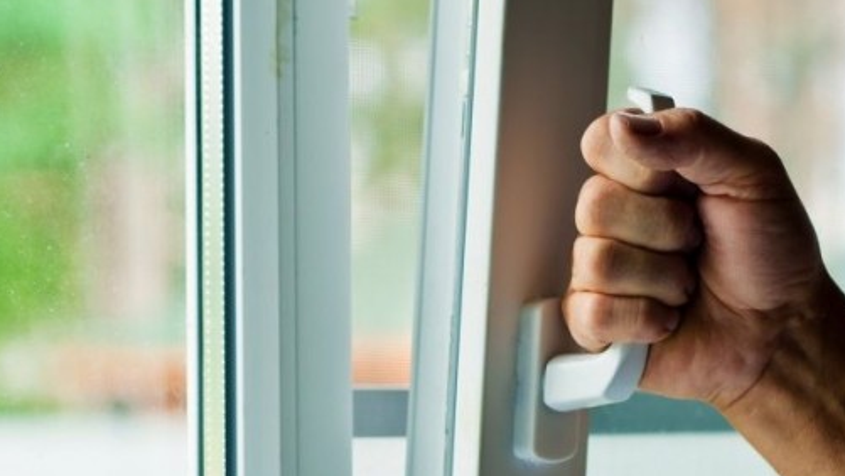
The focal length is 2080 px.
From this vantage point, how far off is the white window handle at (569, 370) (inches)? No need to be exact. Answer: I'd estimate 34 in.
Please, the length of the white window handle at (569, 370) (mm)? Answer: close to 165 mm
